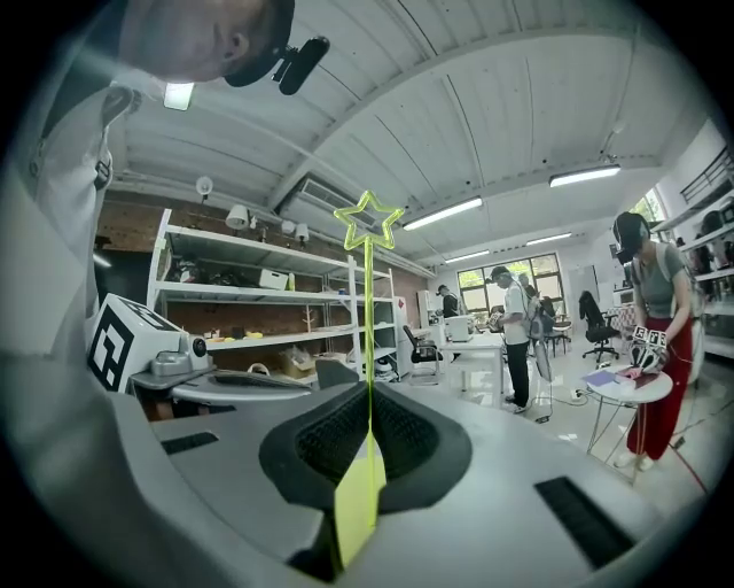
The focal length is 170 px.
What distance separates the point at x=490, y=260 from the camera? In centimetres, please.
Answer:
502.4
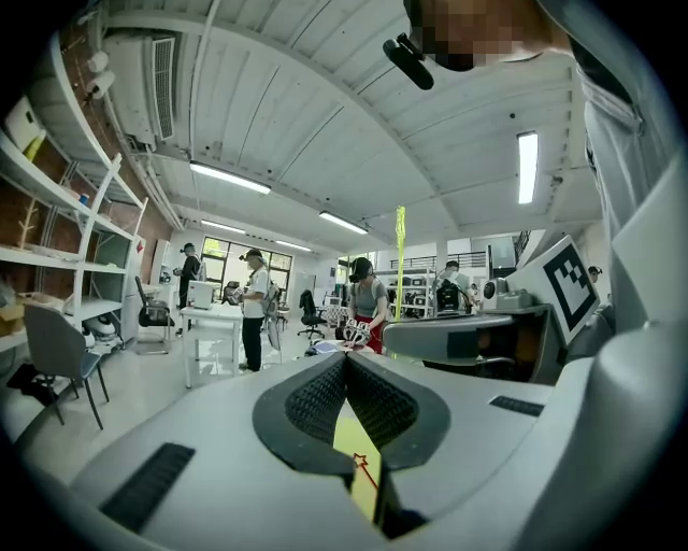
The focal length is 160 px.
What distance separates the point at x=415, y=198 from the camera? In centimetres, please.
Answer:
274.2
